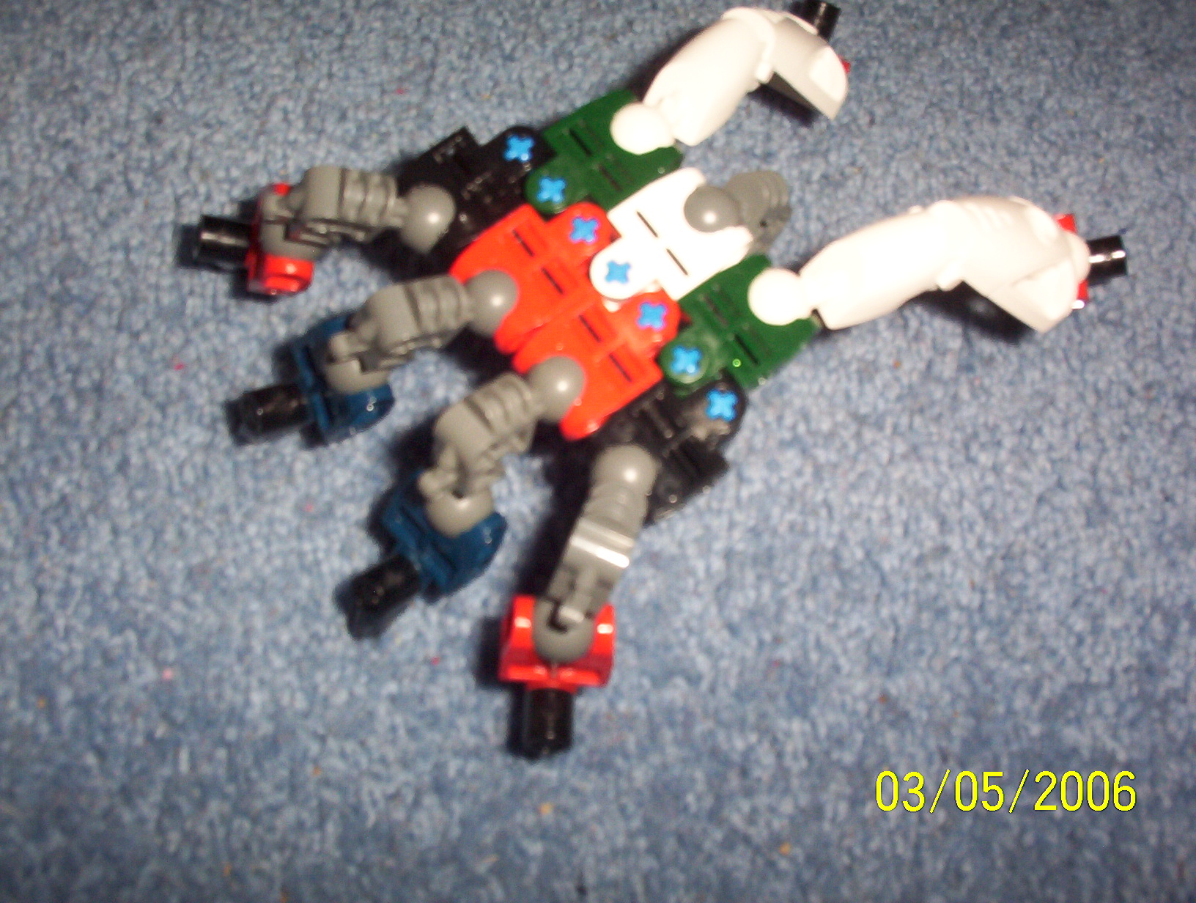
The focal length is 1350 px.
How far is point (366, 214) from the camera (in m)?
0.196
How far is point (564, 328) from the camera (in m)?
0.186
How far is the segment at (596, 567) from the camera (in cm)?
18.6
